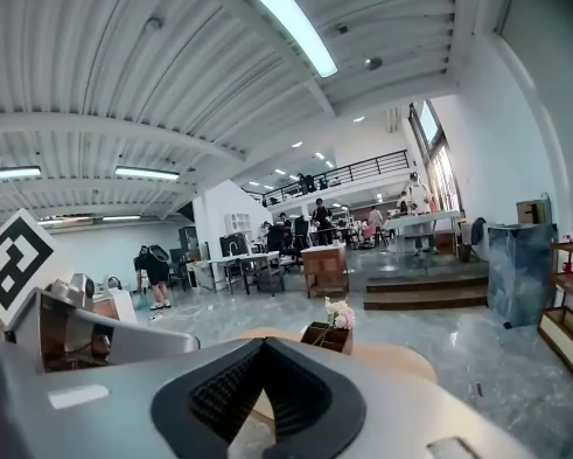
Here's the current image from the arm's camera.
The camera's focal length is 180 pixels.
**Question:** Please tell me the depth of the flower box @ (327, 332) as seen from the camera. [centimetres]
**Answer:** The z-distance from the camera to the flower box @ (327, 332) is 65.0 cm.

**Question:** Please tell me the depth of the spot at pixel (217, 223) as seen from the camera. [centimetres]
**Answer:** The z-distance from the camera to the spot at pixel (217, 223) is 437.5 cm.

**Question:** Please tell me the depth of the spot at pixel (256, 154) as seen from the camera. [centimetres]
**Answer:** The z-distance from the camera to the spot at pixel (256, 154) is 329.1 cm.

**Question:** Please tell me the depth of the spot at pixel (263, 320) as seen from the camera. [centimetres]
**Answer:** The z-distance from the camera to the spot at pixel (263, 320) is 201.6 cm.

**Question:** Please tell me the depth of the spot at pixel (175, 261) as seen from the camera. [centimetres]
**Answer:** The z-distance from the camera to the spot at pixel (175, 261) is 457.5 cm.

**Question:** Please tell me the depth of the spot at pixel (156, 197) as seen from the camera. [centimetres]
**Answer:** The z-distance from the camera to the spot at pixel (156, 197) is 410.3 cm.

